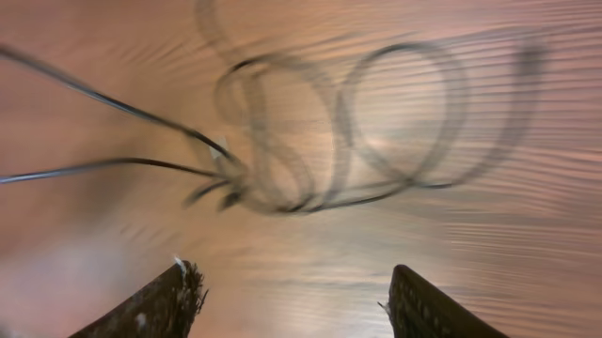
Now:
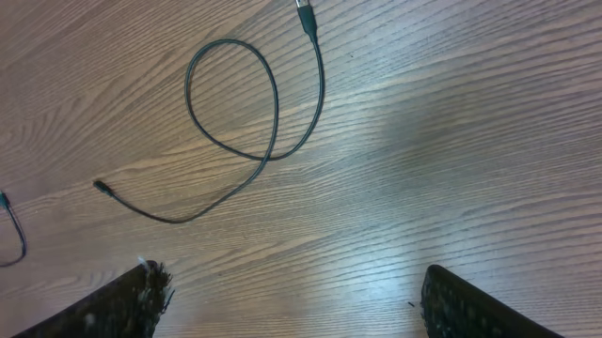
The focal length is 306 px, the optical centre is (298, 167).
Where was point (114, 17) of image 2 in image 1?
out of view
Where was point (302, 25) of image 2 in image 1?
[524, 64]
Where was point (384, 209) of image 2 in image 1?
[526, 283]
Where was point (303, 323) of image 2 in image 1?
out of view
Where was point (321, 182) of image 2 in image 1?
[465, 228]
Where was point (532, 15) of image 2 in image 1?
out of view
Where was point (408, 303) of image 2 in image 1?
out of view
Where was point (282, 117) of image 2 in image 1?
[454, 146]
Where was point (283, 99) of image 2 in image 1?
[464, 129]
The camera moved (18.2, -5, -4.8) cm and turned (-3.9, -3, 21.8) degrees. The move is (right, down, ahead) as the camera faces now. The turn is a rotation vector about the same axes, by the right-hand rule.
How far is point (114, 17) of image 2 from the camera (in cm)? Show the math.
Same point in image 1: out of view, so can't triangulate
Depth: about 40.2 cm
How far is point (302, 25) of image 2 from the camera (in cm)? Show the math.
Same point in image 1: (524, 64)
Lens distortion: small
Corrected for the turn = (524, 64) rotated by (3.9, 3, -21.8) degrees = (495, -50)
Shift in x = 495 - 302 = 193 px
Pixels from centre = 495 - 298 = 197 px
Depth = (focal length * move right - pixels from centre * move ahead) / shift = (306 * 18.2 - 197 * (-4.8)) / 193 = (5569.2 - (-945.6)) / 193 = 6514.8 / 193 = 33.8 cm
